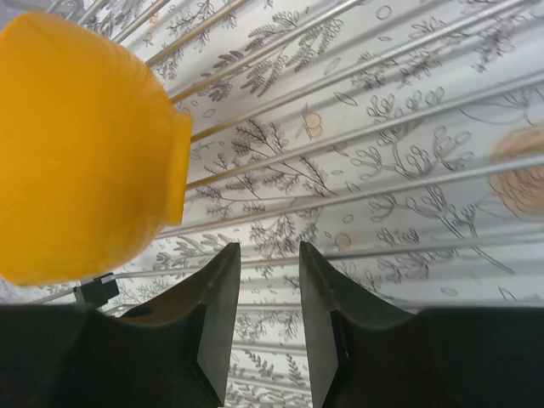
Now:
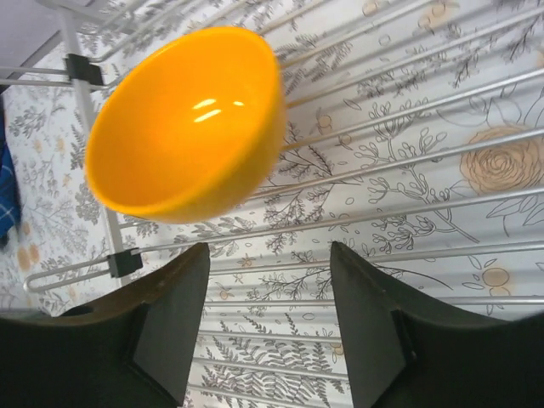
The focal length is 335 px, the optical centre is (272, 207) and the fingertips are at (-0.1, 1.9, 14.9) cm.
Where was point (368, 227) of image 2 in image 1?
[372, 250]
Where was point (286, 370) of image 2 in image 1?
[284, 404]
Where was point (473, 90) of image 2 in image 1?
[506, 78]
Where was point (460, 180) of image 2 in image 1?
[488, 194]
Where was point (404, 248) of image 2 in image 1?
[416, 277]
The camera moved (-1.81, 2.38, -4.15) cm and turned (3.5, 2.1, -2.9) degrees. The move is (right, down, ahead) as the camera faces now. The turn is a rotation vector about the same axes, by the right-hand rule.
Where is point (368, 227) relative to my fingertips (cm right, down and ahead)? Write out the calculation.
Same point in image 1: (372, 250)
Lens distortion: small
Without the rotation = (372, 250) rotated by (-3.5, -2.1, 2.9) degrees = (357, 275)
Shift in y = 275 - 227 = 48 px
Pixels from centre = 275 - 207 = 68 px
Depth = (focal length × move down - pixels from centre × move ahead) / shift = (335 × 2.38 - 68 × (-4.15)) / 48 = (797.3 - (-282.2)) / 48 = 1079.5 / 48 = 22.5 cm
Right of the camera = (x - centre x) × depth / focal length = (368 - 272) × 22.5 / 335 = 6.4 cm
Down from the camera = (y - centre y) × depth / focal length = (227 - 207) × 22.5 / 335 = 1.3 cm
From the fingertips = (right, down, depth) - fingertips = (6.4, 1.3, 22.5) - (-0.1, 1.9, 14.9) = (6.5, -0.6, 7.6) cm
Between the fingers? no
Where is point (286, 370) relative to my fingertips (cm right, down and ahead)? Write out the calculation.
Same point in image 1: (284, 404)
Lens distortion: small
Without the rotation = (284, 404) rotated by (-3.5, -2.1, 2.9) degrees = (261, 433)
Shift in y = 433 - 370 = 63 px
Pixels from centre = 433 - 207 = 226 px
Depth = (focal length × move down - pixels from centre × move ahead) / shift = (335 × 2.38 - 226 × (-4.15)) / 63 = (797.3 - (-937.9)) / 63 = 1735.2 / 63 = 27.5 cm
Right of the camera = (x - centre x) × depth / focal length = (286 - 272) × 27.5 / 335 = 1.1 cm
Down from the camera = (y - centre y) × depth / focal length = (370 - 207) × 27.5 / 335 = 13.4 cm
From the fingertips = (right, down, depth) - fingertips = (1.1, 13.4, 27.5) - (-0.1, 1.9, 14.9) = (1.2, 11.5, 12.6) cm
Between the fingers? no
